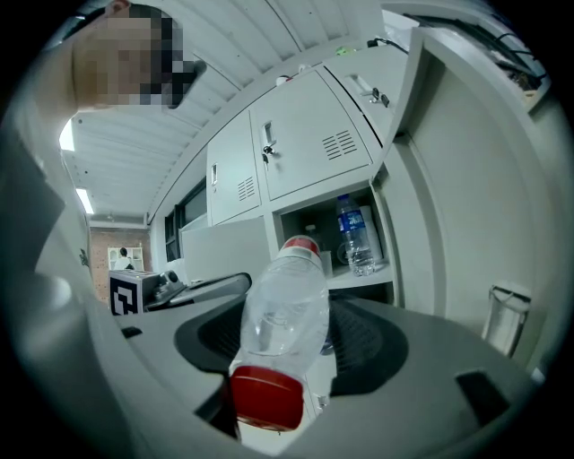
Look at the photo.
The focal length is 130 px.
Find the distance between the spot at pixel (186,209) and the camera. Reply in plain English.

Approximately 257 cm.

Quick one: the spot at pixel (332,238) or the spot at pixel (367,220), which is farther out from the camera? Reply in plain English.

The spot at pixel (332,238) is further.

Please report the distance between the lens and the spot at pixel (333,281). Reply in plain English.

Approximately 33 cm.

